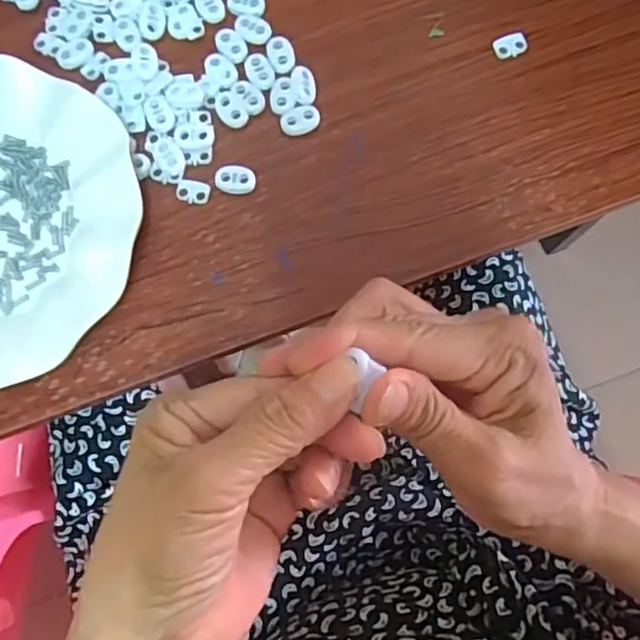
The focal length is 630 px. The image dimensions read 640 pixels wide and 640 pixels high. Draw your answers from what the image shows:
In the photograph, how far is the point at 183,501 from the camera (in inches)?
7.45

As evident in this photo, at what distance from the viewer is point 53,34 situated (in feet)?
1.250

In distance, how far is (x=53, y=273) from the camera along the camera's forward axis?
34.8 centimetres

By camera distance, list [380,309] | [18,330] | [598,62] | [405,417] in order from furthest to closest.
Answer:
[598,62] > [18,330] > [380,309] > [405,417]

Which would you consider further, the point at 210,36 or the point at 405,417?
the point at 210,36

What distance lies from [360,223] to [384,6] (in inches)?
5.37

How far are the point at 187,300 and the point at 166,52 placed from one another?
153mm

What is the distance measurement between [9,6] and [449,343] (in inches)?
13.87

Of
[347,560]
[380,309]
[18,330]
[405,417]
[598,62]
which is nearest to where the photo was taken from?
[405,417]

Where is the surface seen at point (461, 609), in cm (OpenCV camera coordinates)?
(8.5, 17.5, 38.1)

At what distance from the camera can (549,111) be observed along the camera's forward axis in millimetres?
367

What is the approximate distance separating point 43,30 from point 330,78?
0.581 feet

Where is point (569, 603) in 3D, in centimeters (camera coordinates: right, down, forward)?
(14.5, 16.5, 36.7)

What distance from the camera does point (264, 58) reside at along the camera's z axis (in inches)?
14.60

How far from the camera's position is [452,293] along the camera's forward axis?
48.0 cm

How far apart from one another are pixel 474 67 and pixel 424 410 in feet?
0.795

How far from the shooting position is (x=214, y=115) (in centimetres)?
36.5

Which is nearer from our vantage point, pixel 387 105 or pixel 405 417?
pixel 405 417

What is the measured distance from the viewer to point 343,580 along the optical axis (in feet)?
1.430

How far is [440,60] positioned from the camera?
0.372 metres

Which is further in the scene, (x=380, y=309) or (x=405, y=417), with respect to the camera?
(x=380, y=309)

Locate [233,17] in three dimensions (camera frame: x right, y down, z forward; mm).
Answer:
(-52, -182, 379)

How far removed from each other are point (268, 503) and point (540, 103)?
0.909ft
